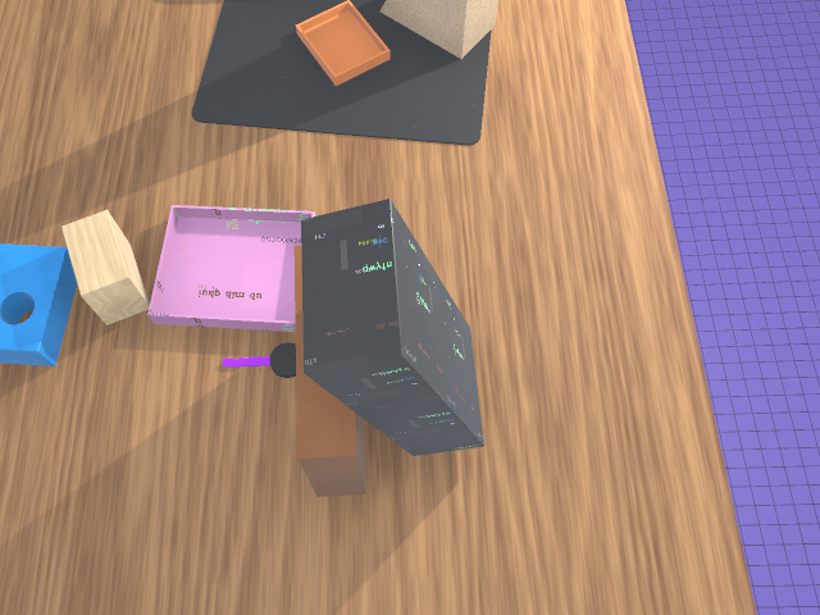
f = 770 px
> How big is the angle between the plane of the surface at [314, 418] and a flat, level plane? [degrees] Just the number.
0
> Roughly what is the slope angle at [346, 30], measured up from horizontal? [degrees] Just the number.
0
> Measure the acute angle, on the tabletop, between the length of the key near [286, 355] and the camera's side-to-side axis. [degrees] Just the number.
12
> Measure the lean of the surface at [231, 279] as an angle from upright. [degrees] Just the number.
90
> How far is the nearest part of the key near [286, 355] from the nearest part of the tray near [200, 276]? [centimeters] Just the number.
1
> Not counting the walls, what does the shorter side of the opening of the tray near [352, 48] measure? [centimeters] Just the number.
5
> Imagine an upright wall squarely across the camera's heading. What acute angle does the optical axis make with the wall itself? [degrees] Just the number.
25
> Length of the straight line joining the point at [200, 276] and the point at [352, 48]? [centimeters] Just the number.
24
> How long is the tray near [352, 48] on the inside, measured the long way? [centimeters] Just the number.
6
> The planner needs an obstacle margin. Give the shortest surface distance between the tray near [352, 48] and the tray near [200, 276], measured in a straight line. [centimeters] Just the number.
13
